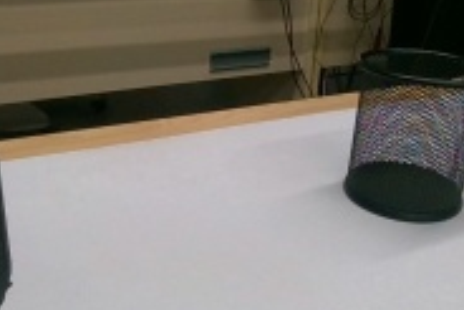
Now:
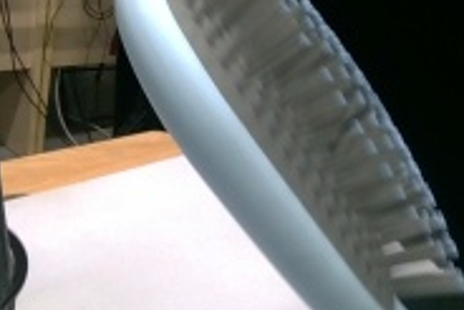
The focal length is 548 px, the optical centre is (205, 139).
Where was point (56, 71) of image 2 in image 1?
[324, 71]
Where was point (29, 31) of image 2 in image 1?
[302, 35]
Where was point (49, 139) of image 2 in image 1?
hidden
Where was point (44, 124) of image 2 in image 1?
hidden
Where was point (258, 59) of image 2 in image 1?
out of view
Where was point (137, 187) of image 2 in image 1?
out of view
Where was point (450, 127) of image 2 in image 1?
out of view
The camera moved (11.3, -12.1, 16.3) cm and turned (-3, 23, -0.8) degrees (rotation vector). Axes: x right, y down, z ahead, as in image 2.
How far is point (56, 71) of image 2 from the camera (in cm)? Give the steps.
Match in image 1: (324, 71)
Lens distortion: small
Without the rotation = (324, 71) rotated by (3, -23, 0.8) degrees = (102, 42)
Shift in x = 102 - 56 = 46 px
Pixels from centre = 102 - 205 = -103 px
Depth = (focal length * move right - pixels from centre * move ahead) / shift = (548 * 11.3 - (-103) * 16.3) / 46 = (6192.4 - (-1678.9)) / 46 = 7871.3 / 46 = 171.1 cm
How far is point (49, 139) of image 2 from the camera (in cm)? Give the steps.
Match in image 1: hidden, so can't triangulate
Depth ~ 179.7 cm
